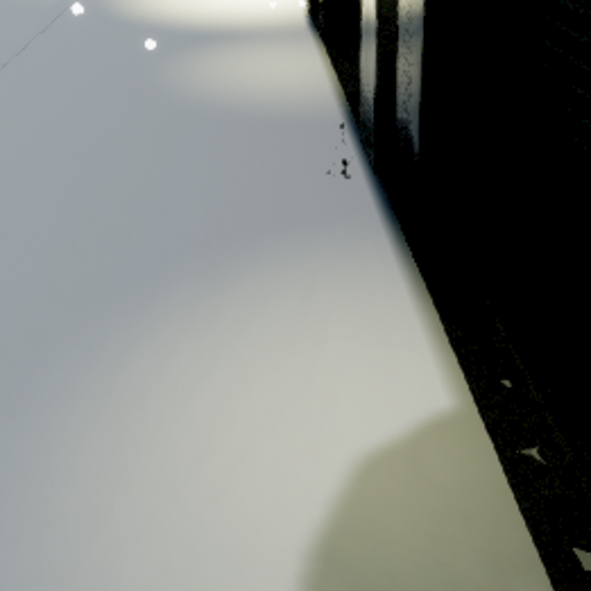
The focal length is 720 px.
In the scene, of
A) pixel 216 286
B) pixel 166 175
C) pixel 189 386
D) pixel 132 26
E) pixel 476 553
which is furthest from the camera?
pixel 132 26

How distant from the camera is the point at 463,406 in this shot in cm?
450

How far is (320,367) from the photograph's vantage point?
487cm

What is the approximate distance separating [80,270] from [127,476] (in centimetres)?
229

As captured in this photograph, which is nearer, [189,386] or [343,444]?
[343,444]

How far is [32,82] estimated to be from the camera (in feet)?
34.2

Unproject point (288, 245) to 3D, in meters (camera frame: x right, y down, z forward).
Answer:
(-0.05, -0.45, 6.20)

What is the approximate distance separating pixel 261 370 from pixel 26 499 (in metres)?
1.49

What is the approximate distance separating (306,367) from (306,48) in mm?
8259

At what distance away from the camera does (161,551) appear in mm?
3825

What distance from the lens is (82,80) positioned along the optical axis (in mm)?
10463

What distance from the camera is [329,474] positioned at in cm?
415

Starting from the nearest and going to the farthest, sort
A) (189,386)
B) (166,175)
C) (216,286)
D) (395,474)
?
(395,474) < (189,386) < (216,286) < (166,175)

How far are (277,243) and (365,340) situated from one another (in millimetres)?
1531

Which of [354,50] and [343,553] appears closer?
[343,553]

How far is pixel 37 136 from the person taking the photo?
8583mm

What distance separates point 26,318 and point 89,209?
1722 millimetres

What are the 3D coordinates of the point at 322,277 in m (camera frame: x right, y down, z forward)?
(0.22, -0.17, 5.76)

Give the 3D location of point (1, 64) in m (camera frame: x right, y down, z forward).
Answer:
(-4.54, -3.62, 11.21)

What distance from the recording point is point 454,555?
368 centimetres

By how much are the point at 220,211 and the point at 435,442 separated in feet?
11.0

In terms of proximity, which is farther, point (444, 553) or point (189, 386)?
point (189, 386)

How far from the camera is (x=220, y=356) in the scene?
503 cm
